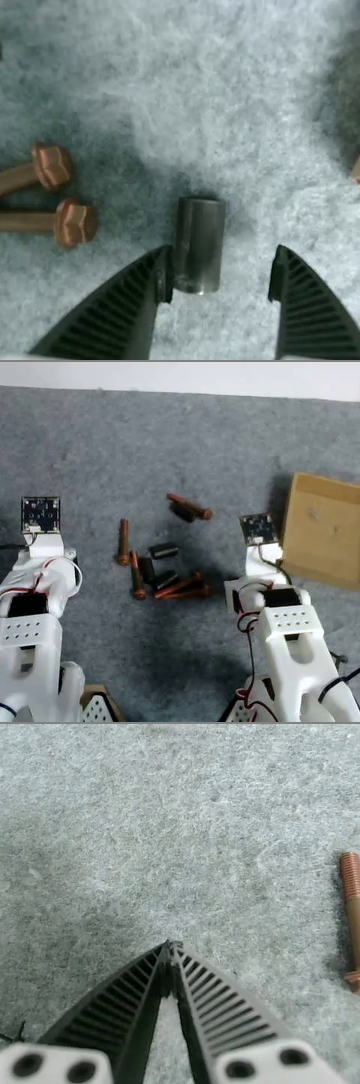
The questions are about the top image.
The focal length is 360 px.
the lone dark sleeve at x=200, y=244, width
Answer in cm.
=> Measured across, the lone dark sleeve at x=200, y=244 comes to 1.7 centimetres.
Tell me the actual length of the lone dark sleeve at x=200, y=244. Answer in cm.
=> Taking its longest dimension, the lone dark sleeve at x=200, y=244 measures about 3.4 centimetres.
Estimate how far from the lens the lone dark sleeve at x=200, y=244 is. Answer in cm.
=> The camera sees the lone dark sleeve at x=200, y=244 at a depth of 12.5 centimetres.
